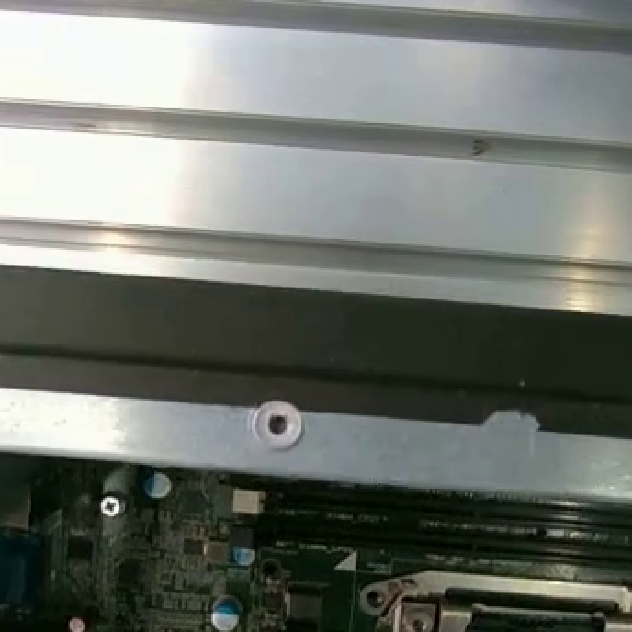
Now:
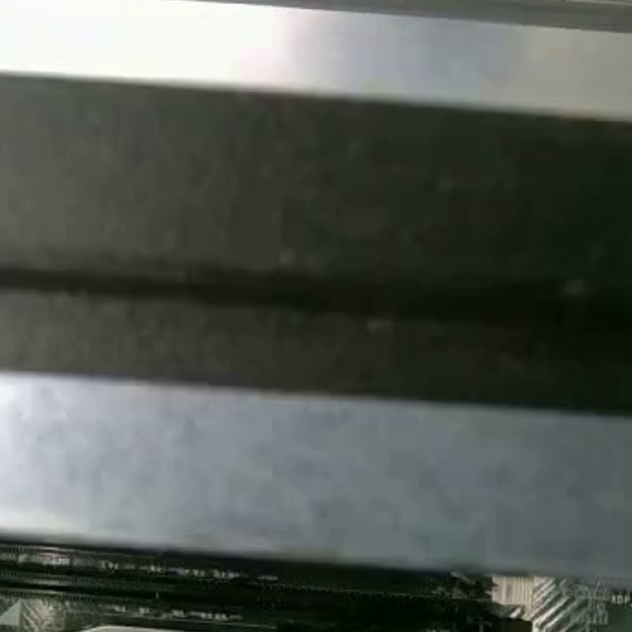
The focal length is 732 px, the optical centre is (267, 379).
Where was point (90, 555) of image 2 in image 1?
[415, 515]
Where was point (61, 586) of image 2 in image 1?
[388, 540]
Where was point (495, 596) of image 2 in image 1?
out of view
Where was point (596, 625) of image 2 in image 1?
out of view
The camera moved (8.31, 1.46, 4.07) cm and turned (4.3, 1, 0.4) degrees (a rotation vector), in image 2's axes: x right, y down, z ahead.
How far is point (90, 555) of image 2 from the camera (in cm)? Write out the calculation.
Same point in image 1: (415, 515)
Lens distortion: small
With the camera's turn undone = (415, 515) rotated by (-4.3, -1, -0.4) degrees = (405, 571)
Shift in x = 405 − 90 = 315 px
Pixels from centre = 405 − 267 = 138 px
Depth = (focal length × move right − pixels from centre × move ahead) ÷ shift = (732 × 8.31 − 138 × 4.07) ÷ 315 = (6082.92 − 561.66) ÷ 315 = 5521.26 ÷ 315 = 17.5 cm
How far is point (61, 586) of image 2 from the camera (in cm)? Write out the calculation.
Same point in image 1: (388, 540)
Lens distortion: small
With the camera's turn undone = (388, 540) rotated by (-4.3, -1, -0.4) degrees = (378, 597)
Shift in x = 378 − 61 = 317 px
Pixels from centre = 378 − 267 = 111 px
Depth = (focal length × move right − pixels from centre × move ahead) ÷ shift = (732 × 8.31 − 111 × 4.07) ÷ 317 = (6082.92 − 451.77) ÷ 317 = 5631.15 ÷ 317 = 17.8 cm
